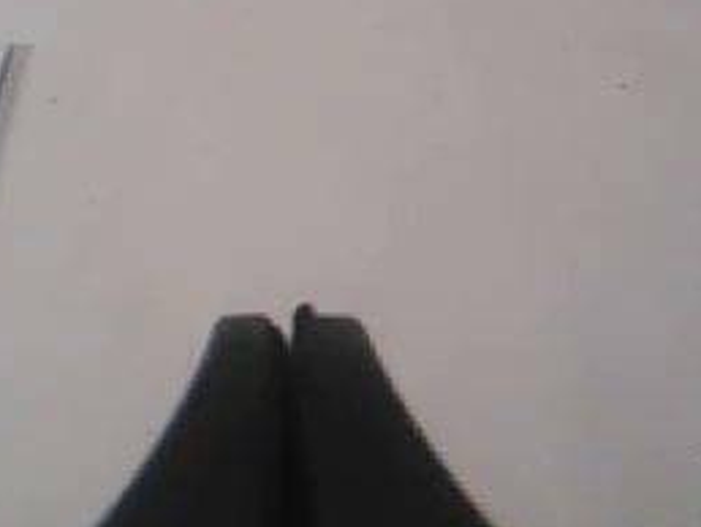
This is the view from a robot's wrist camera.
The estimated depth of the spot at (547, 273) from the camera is 28.4 centimeters.
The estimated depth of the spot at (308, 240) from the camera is 29.6 centimeters.
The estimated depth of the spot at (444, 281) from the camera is 28.6 centimeters.
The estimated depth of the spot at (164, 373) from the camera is 27.9 centimeters.
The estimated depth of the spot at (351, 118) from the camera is 31.7 centimeters.
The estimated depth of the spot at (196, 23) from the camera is 34.3 centimeters.
